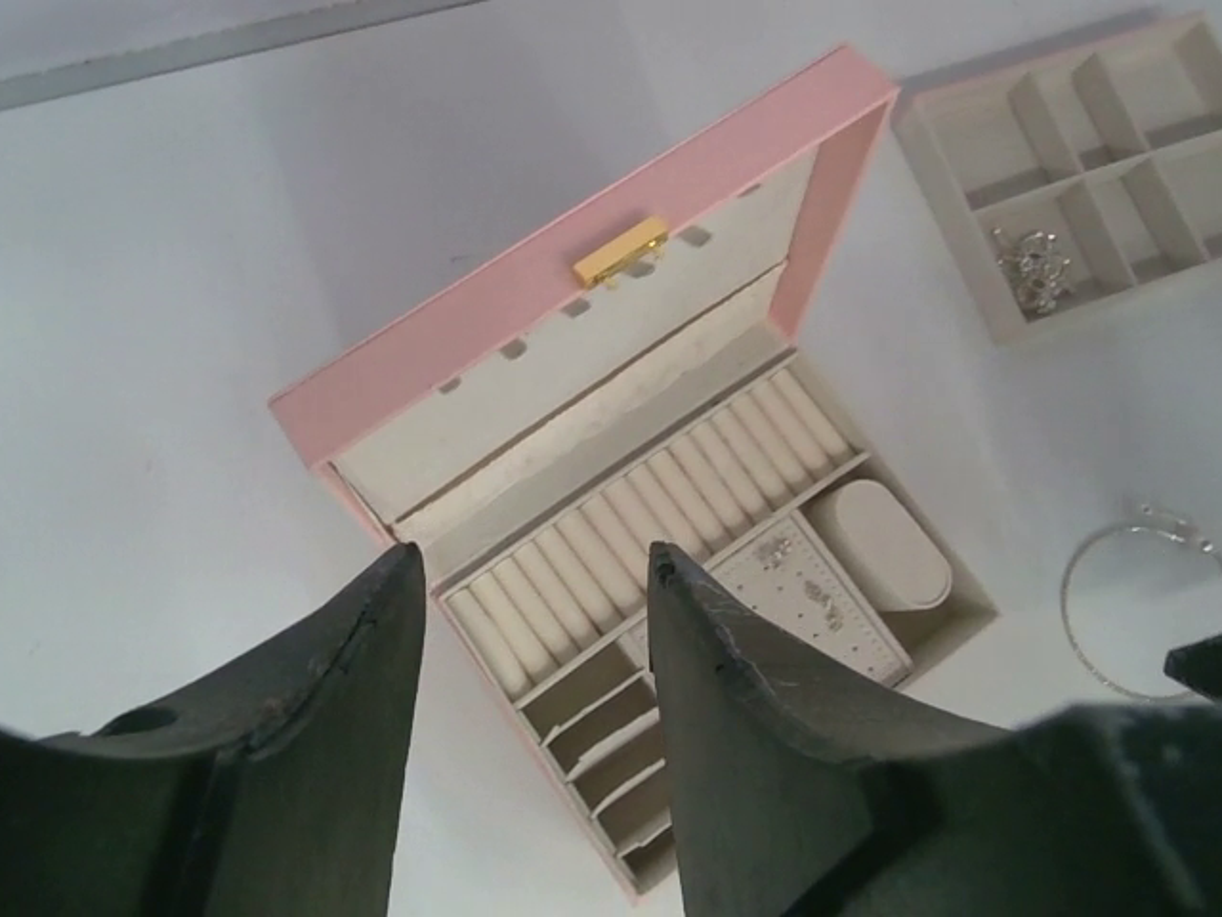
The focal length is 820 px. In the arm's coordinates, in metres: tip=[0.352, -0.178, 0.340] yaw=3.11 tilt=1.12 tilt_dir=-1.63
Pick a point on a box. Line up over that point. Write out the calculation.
Box: at (587, 411)
Going straight down, the gripper lands at: (510, 624)
Gap right in the image: about 0.034 m
Gap up in the image: about 0.095 m
Image right, in the arm's axes = (cos(yaw), sin(yaw)) = (cos(3.11), sin(3.11)) = (-1.000, 0.032)
Image up, in the arm's axes = (-sin(yaw), cos(yaw)) = (-0.032, -1.000)
Move = gap right * image right + gap up * image up = 0.034 * (-1.000, 0.032) + 0.095 * (-0.032, -1.000) = (-0.037, -0.094) m
New position = tip + move = (0.352, -0.178) + (-0.037, -0.094) = (0.315, -0.272) m
Distance to move = sqrt((-0.037)^2 + (-0.094)^2) = 0.101 m
Lined up to begin with (within 0.02 m)? 0.101 >= 0.02, so no
